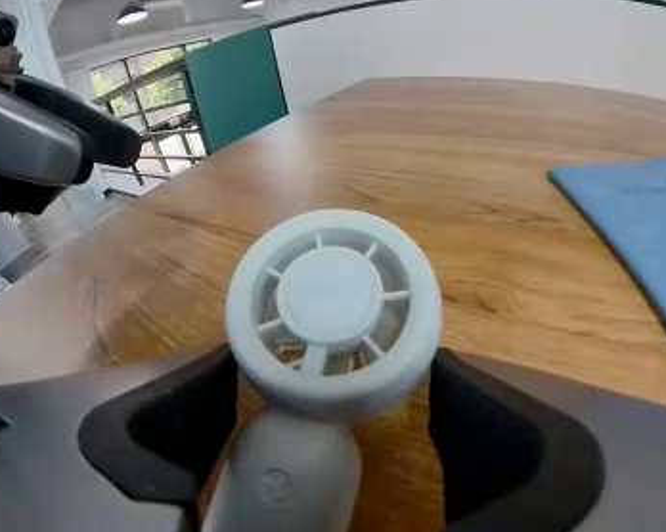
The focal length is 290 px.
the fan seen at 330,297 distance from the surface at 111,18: 7029 millimetres
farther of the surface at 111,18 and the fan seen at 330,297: The surface at 111,18
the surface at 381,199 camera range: 233 millimetres
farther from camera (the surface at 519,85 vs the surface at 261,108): The surface at 261,108
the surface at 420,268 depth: 89 millimetres
